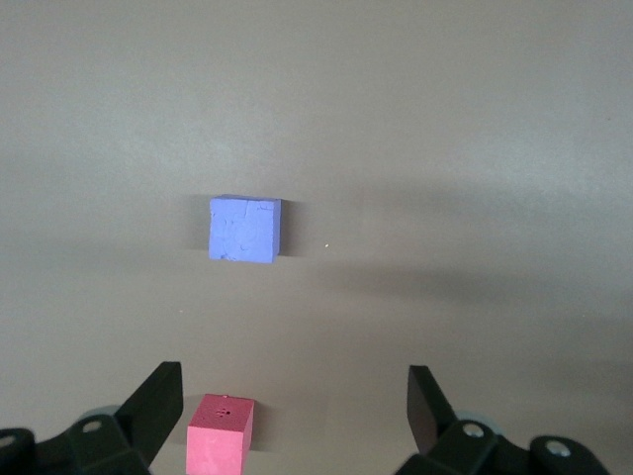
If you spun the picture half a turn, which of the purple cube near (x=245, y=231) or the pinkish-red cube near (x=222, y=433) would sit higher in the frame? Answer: The pinkish-red cube.
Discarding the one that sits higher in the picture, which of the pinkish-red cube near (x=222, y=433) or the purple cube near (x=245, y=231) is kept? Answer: The pinkish-red cube.
